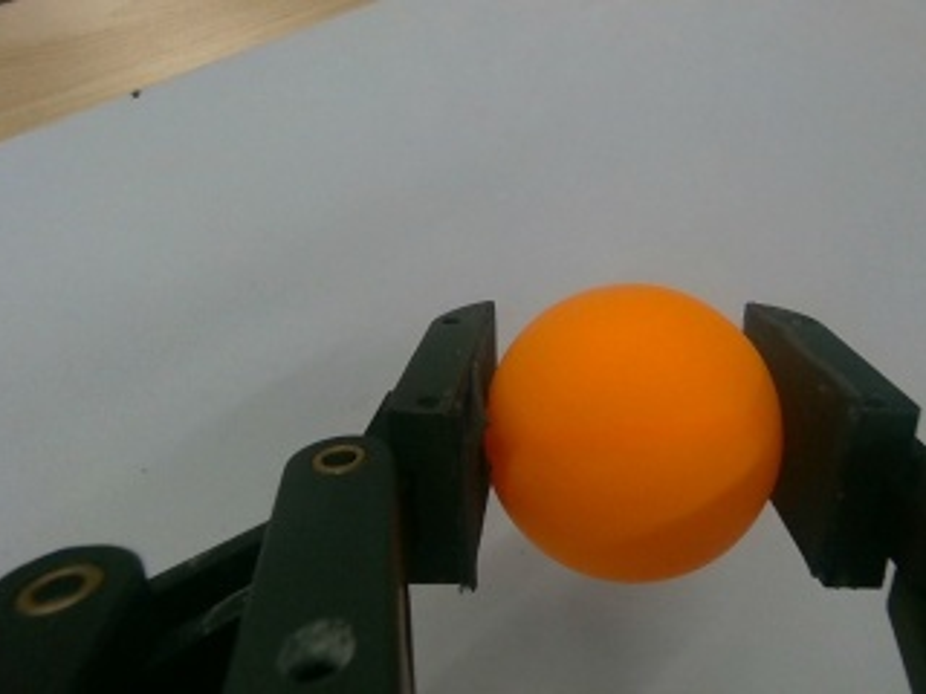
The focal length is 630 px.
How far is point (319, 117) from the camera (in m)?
0.20
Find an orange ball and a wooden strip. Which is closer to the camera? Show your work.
Orange ball: at (635, 438), depth ≈ 7.9 cm
Wooden strip: at (41, 56), depth ≈ 22.7 cm
Compare the depths: 7.9 < 22.7
Closer to the camera: orange ball
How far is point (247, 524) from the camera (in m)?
0.13
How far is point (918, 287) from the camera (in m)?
0.18
